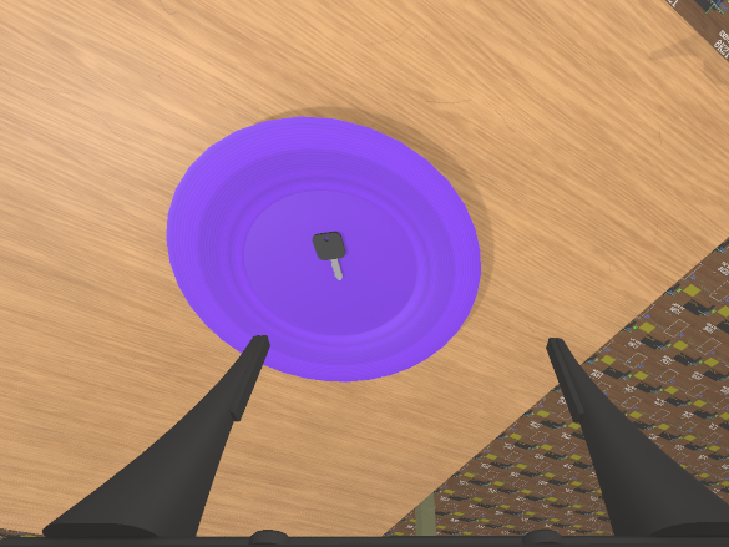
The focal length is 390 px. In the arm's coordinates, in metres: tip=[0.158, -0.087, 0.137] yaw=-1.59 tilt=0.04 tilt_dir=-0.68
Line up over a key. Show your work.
Key: pixel (330, 249)
Where the gripper would land: (404, 132)
Error right in the picture: about -0.061 m
Error up in the picture: about -0.090 m
Picture right, in the arm's axes = (cos(yaw), sin(yaw)) = (cos(-1.59), sin(-1.59)) = (-0.019, -1.000)
Picture up, in the arm's axes = (-sin(yaw), cos(yaw)) = (1.000, -0.019)
Move = error right * picture right + error up * picture up = -0.061 * (-0.019, -1.000) + (-0.090) * (1.000, -0.019) = (-0.089, 0.063) m
New position = tip + move = (0.158, -0.087) + (-0.089, 0.063) = (0.069, -0.024) m
Length of the move = sqrt((-0.089)^2 + 0.063^2) = 0.109 m
Already lined up (within 0.02 m)? 0.109 >= 0.02, so no
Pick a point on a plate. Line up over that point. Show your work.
Plate: pixel (277, 268)
Where the gripper would land: (404, 132)
Error right in the picture: about -0.109 m
Error up in the picture: about -0.111 m
Picture right, in the arm's axes = (cos(yaw), sin(yaw)) = (cos(-1.59), sin(-1.59)) = (-0.019, -1.000)
Picture up, in the arm's axes = (-sin(yaw), cos(yaw)) = (1.000, -0.019)
Move = error right * picture right + error up * picture up = -0.109 * (-0.019, -1.000) + (-0.111) * (1.000, -0.019) = (-0.109, 0.111) m
New position = tip + move = (0.158, -0.087) + (-0.109, 0.111) = (0.049, 0.024) m
Length of the move = sqrt((-0.109)^2 + 0.111^2) = 0.156 m
Already lined up (within 0.02 m)? 0.156 >= 0.02, so no
